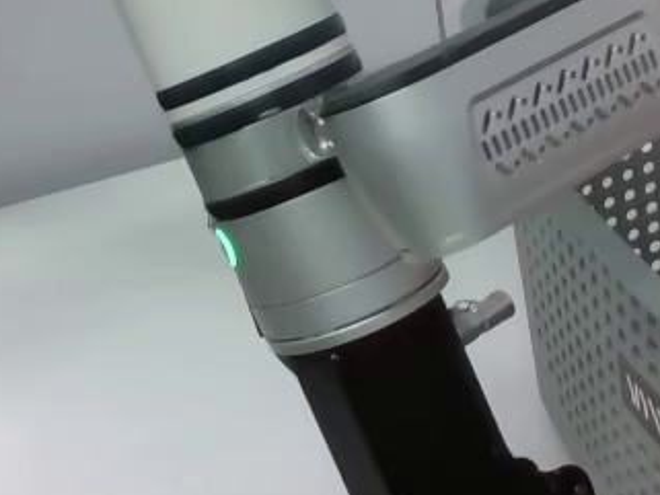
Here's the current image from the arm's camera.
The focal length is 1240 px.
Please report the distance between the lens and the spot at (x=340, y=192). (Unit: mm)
340 mm.

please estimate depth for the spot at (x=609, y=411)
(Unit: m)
0.458 m.

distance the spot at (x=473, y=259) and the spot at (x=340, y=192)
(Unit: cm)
35.1 cm.

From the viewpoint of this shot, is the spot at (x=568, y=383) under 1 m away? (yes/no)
Yes.

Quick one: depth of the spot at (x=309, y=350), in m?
0.351 m.

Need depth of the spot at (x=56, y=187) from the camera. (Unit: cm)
87.3 cm.

